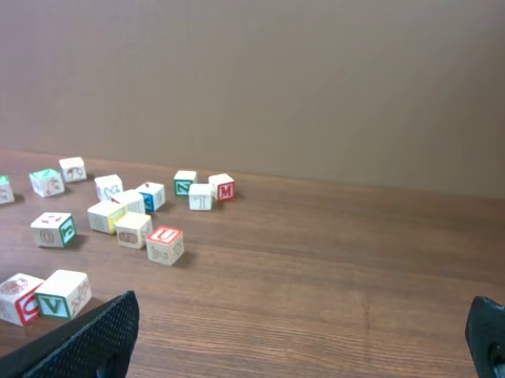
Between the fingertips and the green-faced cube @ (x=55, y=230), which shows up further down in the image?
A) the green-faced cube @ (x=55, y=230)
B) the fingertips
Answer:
B
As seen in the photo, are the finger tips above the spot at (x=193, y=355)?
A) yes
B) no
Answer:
A
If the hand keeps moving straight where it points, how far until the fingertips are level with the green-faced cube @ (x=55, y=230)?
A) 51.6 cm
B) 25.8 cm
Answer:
B
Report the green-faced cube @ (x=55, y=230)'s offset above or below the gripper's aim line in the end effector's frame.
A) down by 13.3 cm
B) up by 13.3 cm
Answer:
A
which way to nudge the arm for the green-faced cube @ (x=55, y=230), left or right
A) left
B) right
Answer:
A
